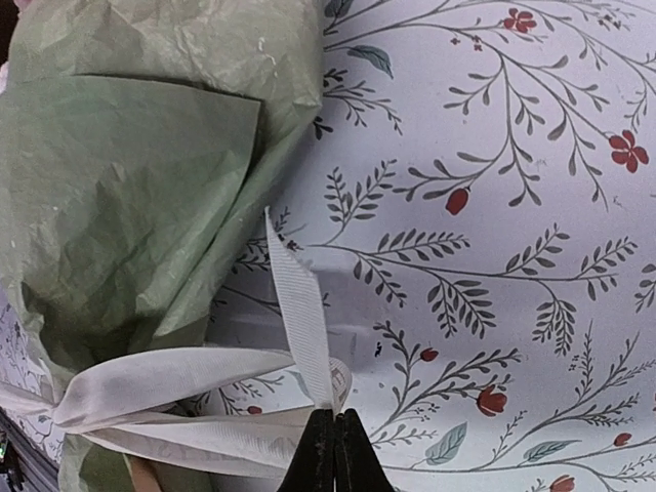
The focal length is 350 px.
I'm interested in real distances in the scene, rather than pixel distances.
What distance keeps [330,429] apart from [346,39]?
16.3cm

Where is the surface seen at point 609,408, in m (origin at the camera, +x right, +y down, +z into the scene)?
(0.112, 0.066, 0.097)

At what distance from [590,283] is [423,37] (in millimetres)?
127

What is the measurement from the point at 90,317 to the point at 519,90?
0.663 ft

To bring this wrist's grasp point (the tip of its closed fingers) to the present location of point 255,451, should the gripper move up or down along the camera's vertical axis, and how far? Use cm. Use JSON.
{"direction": "down", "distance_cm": 2.6}

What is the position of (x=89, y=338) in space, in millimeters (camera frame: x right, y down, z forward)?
(-106, 42, 126)

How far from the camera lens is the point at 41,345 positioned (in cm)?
9.9

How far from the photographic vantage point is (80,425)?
0.347 ft

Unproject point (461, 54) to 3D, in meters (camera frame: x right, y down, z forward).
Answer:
(0.058, -0.083, 0.131)

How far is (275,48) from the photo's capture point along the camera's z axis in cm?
11.2

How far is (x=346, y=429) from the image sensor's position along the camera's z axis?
7.8cm

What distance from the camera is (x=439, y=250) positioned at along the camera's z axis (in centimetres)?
12.9

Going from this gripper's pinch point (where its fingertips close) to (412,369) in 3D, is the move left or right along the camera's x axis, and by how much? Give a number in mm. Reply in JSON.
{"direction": "right", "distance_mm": 31}

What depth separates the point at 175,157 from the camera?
0.11 metres

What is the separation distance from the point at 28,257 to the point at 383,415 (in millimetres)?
148

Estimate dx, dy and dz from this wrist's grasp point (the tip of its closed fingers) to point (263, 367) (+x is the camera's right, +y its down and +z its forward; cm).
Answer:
(-2.6, -0.5, 3.3)

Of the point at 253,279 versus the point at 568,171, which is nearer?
the point at 568,171

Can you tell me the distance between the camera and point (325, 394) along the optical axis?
9.7 cm

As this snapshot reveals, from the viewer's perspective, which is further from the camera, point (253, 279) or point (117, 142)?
point (253, 279)

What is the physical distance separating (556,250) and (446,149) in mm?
59

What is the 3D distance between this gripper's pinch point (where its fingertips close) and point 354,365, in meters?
0.04

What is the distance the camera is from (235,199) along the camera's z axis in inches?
4.90

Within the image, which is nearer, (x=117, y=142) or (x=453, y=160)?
(x=117, y=142)

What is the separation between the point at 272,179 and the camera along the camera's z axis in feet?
0.41

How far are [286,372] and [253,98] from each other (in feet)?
0.38
